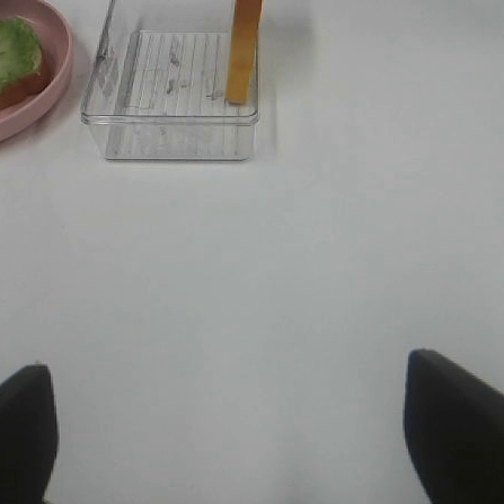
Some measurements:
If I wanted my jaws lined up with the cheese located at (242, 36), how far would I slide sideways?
right by 0.9 in

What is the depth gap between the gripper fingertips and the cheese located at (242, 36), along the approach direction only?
14.0 in

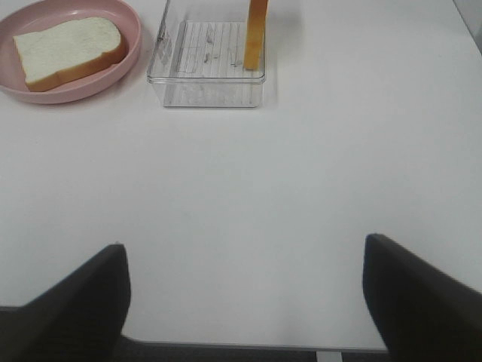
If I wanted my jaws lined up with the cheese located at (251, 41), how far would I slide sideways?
right by 0.8 in

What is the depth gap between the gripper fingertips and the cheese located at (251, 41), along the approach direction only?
14.5 in

